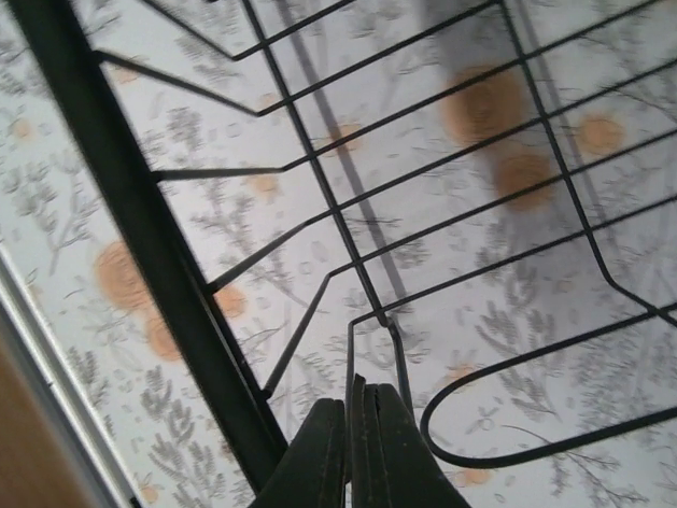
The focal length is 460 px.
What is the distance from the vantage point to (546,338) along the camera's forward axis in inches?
9.26

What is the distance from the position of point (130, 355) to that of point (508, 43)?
0.26 meters

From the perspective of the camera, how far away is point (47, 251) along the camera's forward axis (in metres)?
0.26

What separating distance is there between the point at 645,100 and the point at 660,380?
13.8 centimetres

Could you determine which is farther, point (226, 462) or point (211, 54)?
point (226, 462)

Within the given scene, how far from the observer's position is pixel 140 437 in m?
0.27

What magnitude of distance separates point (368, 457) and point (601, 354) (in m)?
0.21

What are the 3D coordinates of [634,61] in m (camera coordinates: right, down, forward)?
(0.134, -0.087, 0.209)

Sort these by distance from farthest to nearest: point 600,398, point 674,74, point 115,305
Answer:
point 115,305
point 600,398
point 674,74

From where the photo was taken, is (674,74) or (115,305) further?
(115,305)

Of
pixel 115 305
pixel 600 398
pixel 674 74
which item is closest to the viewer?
pixel 674 74

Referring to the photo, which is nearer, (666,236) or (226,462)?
(666,236)

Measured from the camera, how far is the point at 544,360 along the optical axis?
23.7 cm

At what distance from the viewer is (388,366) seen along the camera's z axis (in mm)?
247

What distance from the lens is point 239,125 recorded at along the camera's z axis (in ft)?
0.77

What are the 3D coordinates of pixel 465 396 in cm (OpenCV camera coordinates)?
(6.8, 7.6, 24.5)

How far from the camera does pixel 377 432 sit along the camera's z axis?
71mm

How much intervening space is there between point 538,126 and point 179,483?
28.0 cm

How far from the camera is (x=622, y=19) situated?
0.678 ft

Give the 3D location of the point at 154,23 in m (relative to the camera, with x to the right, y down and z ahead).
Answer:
(-0.092, -0.115, 0.229)

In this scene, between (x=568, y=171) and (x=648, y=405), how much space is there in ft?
0.42

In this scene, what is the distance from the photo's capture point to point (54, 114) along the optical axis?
0.796 feet

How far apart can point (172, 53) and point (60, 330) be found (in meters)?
0.17
